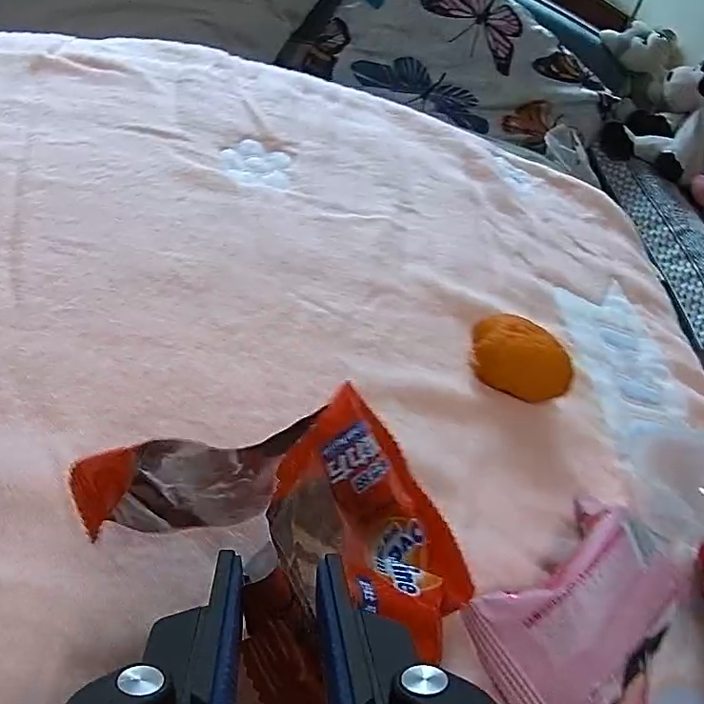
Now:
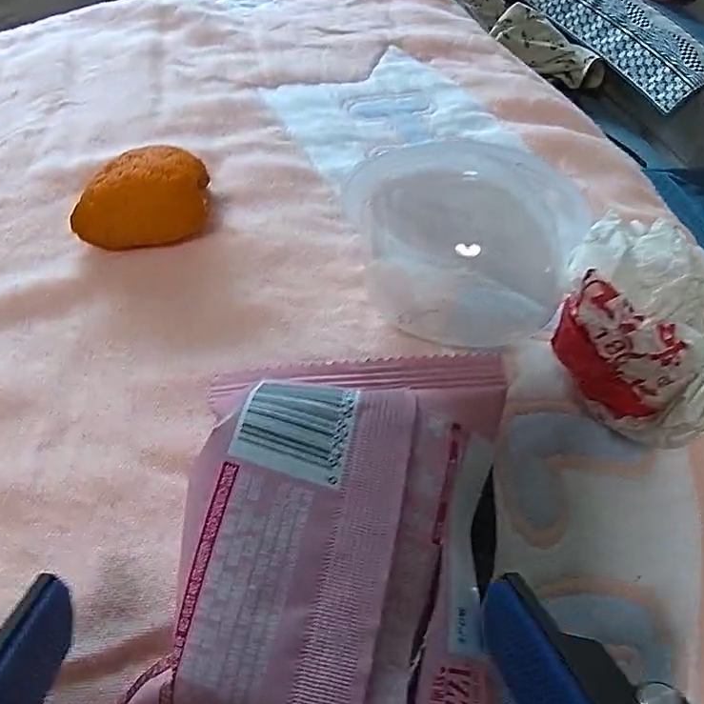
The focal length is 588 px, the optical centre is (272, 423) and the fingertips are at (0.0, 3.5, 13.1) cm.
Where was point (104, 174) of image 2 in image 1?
[512, 333]
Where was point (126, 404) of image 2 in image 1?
[516, 514]
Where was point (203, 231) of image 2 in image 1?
[543, 400]
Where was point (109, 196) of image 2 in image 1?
[520, 355]
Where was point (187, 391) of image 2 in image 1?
[548, 517]
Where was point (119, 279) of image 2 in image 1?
[497, 413]
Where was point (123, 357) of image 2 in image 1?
[509, 478]
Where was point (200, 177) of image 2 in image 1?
[567, 369]
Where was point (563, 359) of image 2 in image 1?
[702, 557]
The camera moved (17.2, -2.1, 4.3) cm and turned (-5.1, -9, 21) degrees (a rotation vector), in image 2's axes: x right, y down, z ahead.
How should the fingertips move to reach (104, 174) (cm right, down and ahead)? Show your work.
Match in image 1: (512, 333)
Lens distortion: too large to triangulate
Estimated depth ≈ 17.7 cm
Right of the camera ≈ -5.6 cm
Down from the camera ≈ -8.3 cm
From the fingertips = (right, down, depth) - fingertips = (-5.6, -8.3, 17.7) - (0.0, 3.5, 13.1) = (-5.6, -11.8, 4.6) cm
Between the fingers? no
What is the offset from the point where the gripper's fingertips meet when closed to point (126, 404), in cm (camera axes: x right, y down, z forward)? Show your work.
Match in image 1: (516, 514)
Lens distortion: large, but it mostly cancels out here
Corrected for the turn = (516, 514) rotated by (5.1, 9, -21) degrees = (639, 349)
Disparity in x = 639 - 126 = 513 px
Pixels from centre = 639 - 272 = 367 px
Depth = (focal length × move right - pixels from centre × move ahead) / disparity = (588 × 17.2 - 367 × 4.3) / 513 = (10113.6 - 1578.1) / 513 = 8535.5 / 513 = 16.6 cm
Right of the camera = (x - centre x) × depth / focal length = (126 - 272) × 16.6 / 588 = -4.1 cm
Down from the camera = (y - centre y) × depth / focal length = (404 - 423) × 16.6 / 588 = -0.5 cm
From the fingertips = (right, down, depth) - fingertips = (-4.1, -0.5, 16.6) - (0.0, 3.5, 13.1) = (-4.1, -4.0, 3.5) cm
Between the fingers? no
